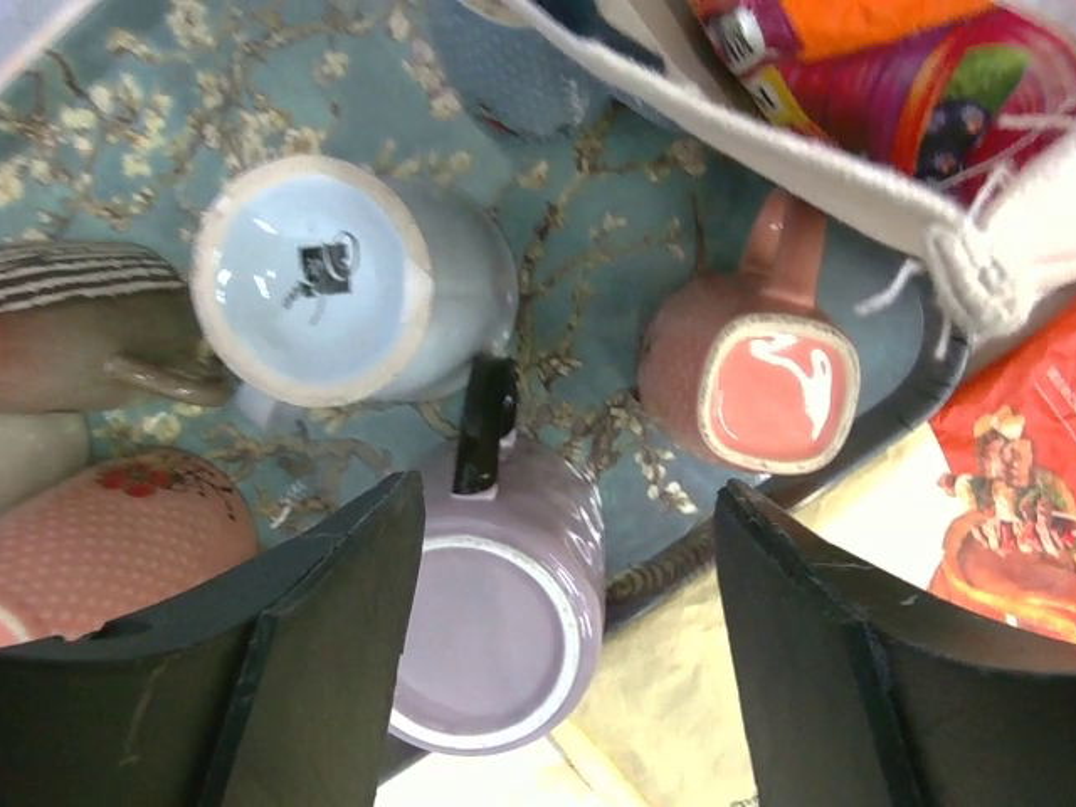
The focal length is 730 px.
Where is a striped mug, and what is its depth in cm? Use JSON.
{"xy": [5, 328], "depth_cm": 21.5}
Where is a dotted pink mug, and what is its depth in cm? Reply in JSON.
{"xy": [73, 547], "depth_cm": 23.0}
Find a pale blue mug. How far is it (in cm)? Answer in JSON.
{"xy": [325, 278], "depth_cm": 19.7}
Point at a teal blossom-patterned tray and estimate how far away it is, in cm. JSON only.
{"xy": [594, 219], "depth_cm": 27.7}
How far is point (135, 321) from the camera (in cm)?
25.8
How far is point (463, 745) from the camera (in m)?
0.22
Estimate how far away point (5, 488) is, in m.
0.27
